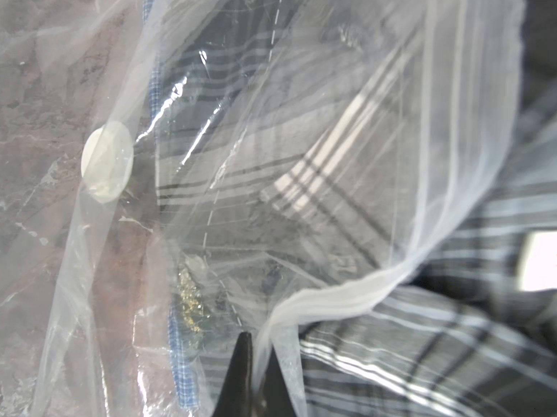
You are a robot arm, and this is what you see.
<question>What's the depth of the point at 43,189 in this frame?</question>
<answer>0.167 m.</answer>
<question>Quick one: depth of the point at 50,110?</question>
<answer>0.168 m.</answer>
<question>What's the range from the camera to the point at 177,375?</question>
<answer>0.169 m.</answer>
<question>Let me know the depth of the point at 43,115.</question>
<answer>0.168 m.</answer>
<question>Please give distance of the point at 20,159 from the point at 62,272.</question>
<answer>0.087 m.</answer>
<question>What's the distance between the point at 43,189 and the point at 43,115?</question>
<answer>0.053 m.</answer>
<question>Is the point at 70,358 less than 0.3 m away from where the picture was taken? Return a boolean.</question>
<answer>True</answer>
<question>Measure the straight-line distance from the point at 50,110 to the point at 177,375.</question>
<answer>0.208 m.</answer>
